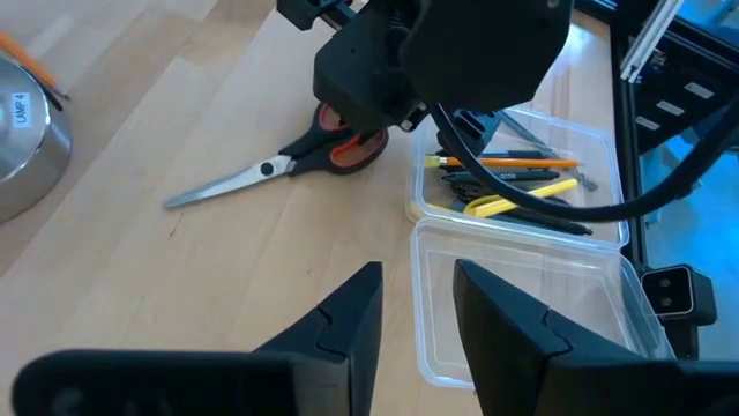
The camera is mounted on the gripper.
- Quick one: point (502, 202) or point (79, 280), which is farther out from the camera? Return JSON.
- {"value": "point (502, 202)"}
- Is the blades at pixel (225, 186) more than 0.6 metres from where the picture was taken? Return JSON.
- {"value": false}
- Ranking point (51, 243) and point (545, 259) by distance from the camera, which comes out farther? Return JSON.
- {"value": "point (545, 259)"}
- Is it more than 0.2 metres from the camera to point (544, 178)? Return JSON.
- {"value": true}
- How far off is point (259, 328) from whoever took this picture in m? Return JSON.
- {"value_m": 0.260}
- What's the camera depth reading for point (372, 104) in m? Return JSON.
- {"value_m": 0.227}
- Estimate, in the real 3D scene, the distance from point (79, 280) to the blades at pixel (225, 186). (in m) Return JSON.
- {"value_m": 0.112}
